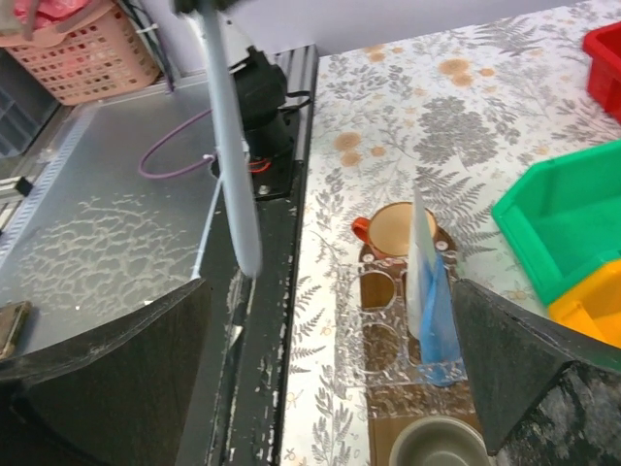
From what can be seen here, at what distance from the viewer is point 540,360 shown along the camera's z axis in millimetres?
83

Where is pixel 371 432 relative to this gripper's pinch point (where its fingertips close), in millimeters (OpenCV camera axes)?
(41, 140, 181)

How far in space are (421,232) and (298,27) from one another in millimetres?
675

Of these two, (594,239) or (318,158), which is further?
(318,158)

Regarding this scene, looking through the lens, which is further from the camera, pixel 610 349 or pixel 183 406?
pixel 183 406

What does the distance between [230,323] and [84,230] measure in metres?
0.33

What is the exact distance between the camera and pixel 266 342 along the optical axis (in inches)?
17.32

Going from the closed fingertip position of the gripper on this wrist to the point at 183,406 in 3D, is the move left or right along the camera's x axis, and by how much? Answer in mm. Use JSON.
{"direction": "left", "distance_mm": 45}

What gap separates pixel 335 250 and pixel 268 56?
1.712 feet

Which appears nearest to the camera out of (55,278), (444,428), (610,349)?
(610,349)

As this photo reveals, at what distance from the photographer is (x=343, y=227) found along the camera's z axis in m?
0.51

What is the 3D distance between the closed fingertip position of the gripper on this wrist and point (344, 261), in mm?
329

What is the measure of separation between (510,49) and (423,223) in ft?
1.76

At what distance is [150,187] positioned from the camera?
66.6cm

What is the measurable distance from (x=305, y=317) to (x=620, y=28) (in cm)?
50.2

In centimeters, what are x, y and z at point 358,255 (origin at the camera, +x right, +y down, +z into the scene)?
(5.5, 2.6, 47.5)

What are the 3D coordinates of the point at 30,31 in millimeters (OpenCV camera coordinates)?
(-503, -363, 781)

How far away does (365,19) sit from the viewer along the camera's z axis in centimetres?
76.9

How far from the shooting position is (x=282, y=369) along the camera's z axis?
0.42 m

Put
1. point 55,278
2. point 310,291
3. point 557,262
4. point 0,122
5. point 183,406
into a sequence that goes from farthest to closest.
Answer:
point 0,122 > point 55,278 > point 310,291 > point 557,262 > point 183,406

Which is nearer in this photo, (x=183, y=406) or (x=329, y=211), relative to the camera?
(x=183, y=406)

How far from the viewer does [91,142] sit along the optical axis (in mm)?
814

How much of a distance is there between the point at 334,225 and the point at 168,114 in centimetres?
46.1

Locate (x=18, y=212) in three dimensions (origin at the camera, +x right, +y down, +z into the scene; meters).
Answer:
(-0.491, -0.035, 0.731)

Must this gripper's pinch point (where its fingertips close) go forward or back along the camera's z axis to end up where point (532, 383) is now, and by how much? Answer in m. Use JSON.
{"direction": "back", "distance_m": 0.062}

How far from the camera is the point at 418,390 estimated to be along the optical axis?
13.20 inches

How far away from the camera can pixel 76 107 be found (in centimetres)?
93.0
